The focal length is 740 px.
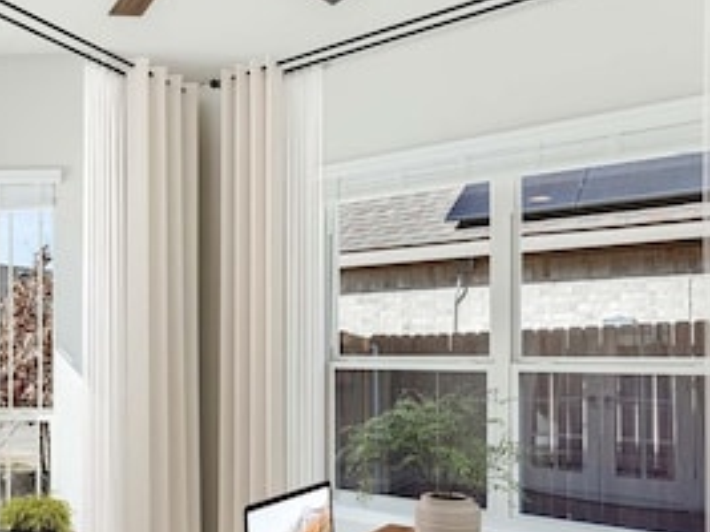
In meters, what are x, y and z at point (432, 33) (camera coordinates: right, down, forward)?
(0.27, -0.96, 3.46)

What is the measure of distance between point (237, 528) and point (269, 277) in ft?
4.01

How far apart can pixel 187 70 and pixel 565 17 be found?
169 centimetres

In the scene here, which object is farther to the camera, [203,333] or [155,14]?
[203,333]

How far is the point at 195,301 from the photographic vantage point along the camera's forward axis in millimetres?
3643

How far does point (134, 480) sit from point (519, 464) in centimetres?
170

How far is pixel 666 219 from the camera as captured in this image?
3169mm

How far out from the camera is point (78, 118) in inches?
141

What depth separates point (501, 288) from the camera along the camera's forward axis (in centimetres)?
339

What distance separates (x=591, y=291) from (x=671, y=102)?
0.72m

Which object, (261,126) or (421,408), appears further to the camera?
(261,126)

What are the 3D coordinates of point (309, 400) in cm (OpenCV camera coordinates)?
(-23, 64, 345)

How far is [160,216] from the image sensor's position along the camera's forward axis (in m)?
3.47

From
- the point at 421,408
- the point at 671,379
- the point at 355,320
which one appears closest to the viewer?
the point at 421,408

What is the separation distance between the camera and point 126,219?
3.42 m

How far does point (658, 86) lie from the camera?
122 inches

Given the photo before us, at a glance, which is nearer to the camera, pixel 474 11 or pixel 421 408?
pixel 421 408

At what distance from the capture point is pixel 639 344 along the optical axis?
10.3 ft

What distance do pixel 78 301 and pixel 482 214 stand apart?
1.93 metres

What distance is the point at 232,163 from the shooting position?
3639mm

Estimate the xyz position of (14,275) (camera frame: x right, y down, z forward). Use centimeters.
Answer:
(-174, 3, 351)

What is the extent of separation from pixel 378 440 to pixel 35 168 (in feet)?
7.72

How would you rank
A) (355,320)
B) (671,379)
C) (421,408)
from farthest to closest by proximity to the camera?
(355,320) > (671,379) > (421,408)
